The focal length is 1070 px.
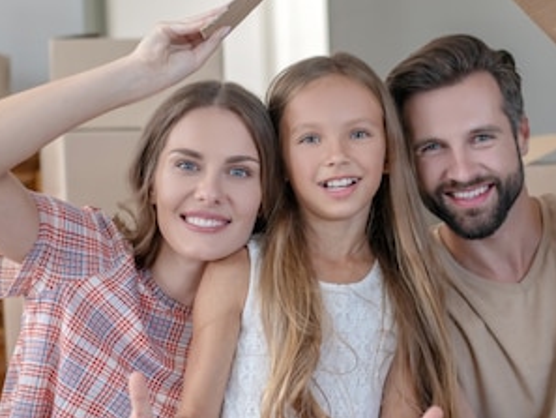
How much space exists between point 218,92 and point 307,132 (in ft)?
0.41

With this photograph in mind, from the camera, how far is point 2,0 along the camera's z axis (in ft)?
11.1

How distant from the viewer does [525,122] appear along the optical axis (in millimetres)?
1463

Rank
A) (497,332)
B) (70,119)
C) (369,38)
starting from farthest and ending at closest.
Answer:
(369,38) > (497,332) > (70,119)

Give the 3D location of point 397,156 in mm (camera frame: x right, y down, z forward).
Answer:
(147, -64, 1306)

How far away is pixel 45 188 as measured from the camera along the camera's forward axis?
8.75 ft

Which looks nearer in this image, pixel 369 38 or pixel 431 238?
pixel 431 238

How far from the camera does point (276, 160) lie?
1.30m

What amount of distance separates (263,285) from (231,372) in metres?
0.11

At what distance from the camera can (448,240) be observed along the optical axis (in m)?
1.48

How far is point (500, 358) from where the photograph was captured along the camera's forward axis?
53.1 inches

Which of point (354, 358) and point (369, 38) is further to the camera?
point (369, 38)

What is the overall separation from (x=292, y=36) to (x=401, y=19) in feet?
5.81

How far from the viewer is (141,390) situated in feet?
3.29

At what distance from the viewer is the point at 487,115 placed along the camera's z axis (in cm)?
137

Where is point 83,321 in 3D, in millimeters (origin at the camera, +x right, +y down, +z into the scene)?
(-226, 131, 1248)

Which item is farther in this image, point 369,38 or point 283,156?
point 369,38

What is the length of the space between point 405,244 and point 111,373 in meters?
0.38

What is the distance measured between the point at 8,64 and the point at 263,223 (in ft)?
6.20

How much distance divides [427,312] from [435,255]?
11cm

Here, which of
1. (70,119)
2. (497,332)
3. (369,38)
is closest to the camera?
(70,119)

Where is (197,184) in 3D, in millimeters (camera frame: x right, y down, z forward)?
(-94, -29, 1256)

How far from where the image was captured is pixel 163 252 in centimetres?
133
